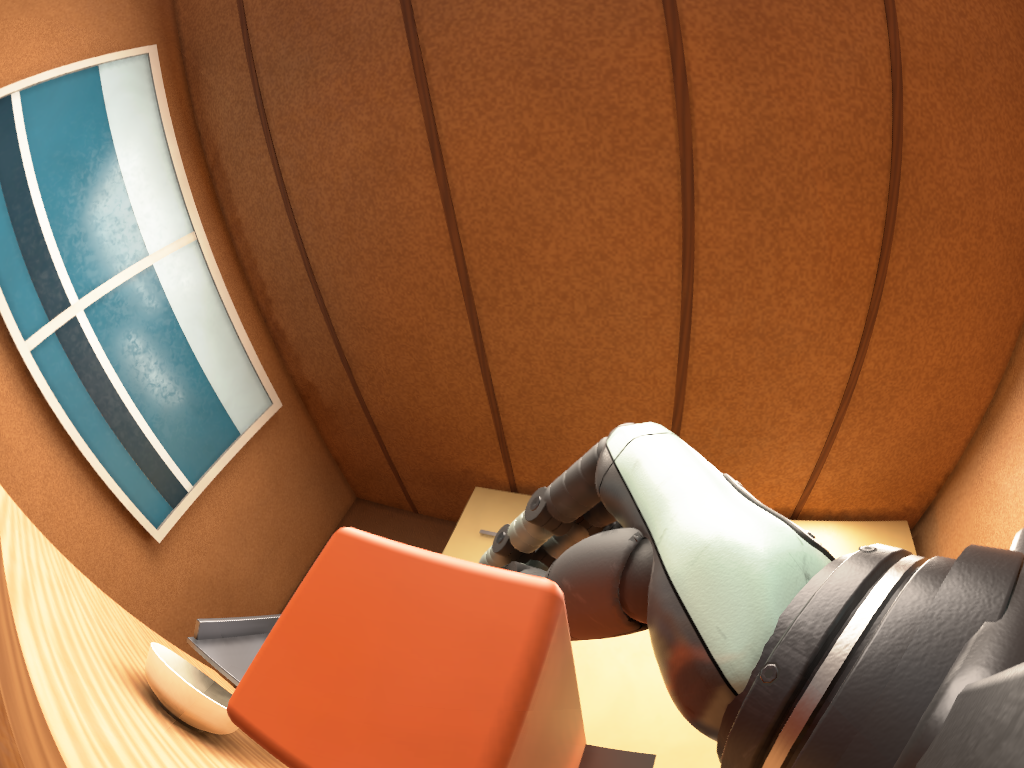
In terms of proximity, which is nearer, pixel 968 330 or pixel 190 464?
pixel 968 330

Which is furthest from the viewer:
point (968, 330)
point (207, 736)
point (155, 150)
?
point (155, 150)

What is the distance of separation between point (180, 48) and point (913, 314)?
342.3 cm

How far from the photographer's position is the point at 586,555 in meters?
0.097

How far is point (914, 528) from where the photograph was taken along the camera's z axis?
1.425 meters

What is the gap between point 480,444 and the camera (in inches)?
81.16

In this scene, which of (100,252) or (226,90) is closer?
(100,252)

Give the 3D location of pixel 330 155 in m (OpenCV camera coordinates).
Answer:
(-0.708, -0.892, 1.350)

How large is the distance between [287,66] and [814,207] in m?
1.951

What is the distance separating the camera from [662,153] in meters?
1.035

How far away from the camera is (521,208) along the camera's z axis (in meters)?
1.285

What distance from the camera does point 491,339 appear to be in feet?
5.412

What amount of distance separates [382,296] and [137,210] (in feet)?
4.126

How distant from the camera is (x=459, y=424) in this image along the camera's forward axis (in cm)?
202.1

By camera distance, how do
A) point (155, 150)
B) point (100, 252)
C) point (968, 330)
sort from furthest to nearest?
point (155, 150)
point (100, 252)
point (968, 330)

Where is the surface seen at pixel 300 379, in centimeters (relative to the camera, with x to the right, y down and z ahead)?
(-126.4, -2.7, 227.0)

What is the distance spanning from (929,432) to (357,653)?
215.6 cm

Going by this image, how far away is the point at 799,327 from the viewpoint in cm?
118.3

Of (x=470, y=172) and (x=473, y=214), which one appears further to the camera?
(x=473, y=214)

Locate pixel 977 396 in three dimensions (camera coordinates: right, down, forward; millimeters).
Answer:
(1974, 53, 959)

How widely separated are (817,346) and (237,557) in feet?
9.739

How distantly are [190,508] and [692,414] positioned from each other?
242.5 centimetres

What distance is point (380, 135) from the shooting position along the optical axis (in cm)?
125.2
